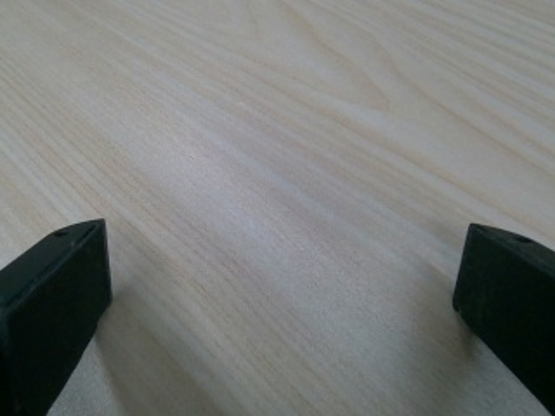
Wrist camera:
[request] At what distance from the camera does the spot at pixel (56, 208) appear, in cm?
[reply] Depth: 10.6 centimeters.
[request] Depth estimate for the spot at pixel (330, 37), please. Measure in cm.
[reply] The depth is 14.9 centimeters.
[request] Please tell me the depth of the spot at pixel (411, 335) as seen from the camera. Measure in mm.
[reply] The spot at pixel (411, 335) sits about 99 millimeters away.
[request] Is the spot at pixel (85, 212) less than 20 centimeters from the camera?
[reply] Yes.
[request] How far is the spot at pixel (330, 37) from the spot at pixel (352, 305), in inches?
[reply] I get 4.1 inches.
